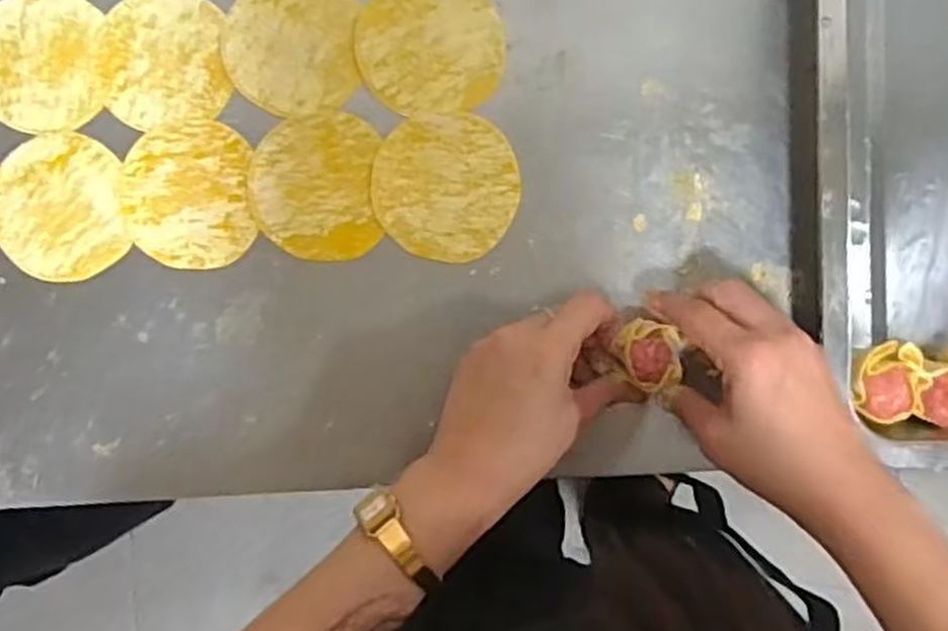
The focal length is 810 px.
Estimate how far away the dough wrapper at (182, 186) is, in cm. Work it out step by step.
Edges: (190, 122), (190, 271)
Actual span ≈ 8.5 cm
Span in pixels = 271 − 122 = 149 px
Depth = focal length × actual span ÷ span in pixels = 810 × 8.5 ÷ 149 = 46.2 cm
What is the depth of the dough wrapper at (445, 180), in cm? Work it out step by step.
Edges: (369, 190), (521, 190)
Actual span ≈ 8.7 cm
Span in pixels = 521 − 369 = 152 px
Depth = focal length × actual span ÷ span in pixels = 810 × 8.7 ÷ 152 = 46.4 cm
